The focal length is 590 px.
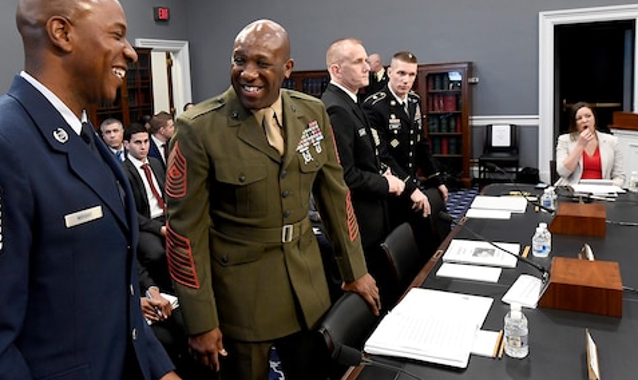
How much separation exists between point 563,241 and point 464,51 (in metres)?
5.97

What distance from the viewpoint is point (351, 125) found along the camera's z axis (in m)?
2.87

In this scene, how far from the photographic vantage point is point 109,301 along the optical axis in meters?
1.06

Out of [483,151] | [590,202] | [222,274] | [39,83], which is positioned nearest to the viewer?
[39,83]

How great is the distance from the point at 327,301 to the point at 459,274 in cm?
52

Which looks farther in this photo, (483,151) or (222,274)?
(483,151)

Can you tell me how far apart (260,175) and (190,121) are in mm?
258

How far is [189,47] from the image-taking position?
387 inches

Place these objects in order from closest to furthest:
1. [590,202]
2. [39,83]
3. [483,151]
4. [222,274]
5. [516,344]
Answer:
[39,83]
[516,344]
[222,274]
[590,202]
[483,151]

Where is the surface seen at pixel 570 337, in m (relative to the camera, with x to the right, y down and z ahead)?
(0.70, 0.41, 1.58)

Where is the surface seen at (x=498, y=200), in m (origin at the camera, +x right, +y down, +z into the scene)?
(1.05, 0.06, 3.42)

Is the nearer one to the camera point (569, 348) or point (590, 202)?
point (569, 348)

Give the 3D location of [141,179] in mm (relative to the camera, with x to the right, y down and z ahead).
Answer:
(-1200, -65, 4057)

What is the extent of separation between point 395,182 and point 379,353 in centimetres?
154

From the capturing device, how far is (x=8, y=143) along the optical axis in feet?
3.02

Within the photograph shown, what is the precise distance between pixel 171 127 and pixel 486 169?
4623 mm

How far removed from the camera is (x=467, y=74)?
7.79 meters

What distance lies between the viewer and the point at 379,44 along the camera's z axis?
8535mm

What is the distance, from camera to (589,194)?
358 cm

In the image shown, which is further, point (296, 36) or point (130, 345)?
point (296, 36)

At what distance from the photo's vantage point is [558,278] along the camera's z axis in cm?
179

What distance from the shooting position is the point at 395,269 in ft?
7.31

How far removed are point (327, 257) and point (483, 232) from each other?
2.61 ft
